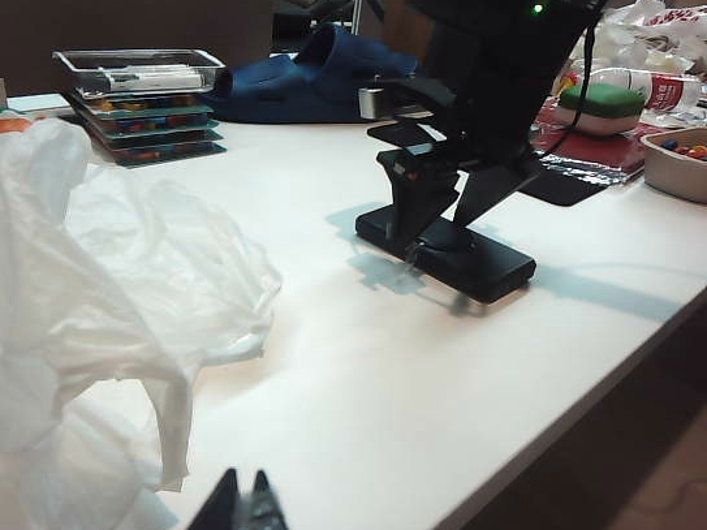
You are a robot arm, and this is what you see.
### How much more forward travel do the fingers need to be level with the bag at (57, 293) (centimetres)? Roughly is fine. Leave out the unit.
11

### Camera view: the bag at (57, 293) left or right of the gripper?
left

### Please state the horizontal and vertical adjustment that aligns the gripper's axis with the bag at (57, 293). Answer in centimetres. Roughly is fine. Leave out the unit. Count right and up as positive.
-8, -3

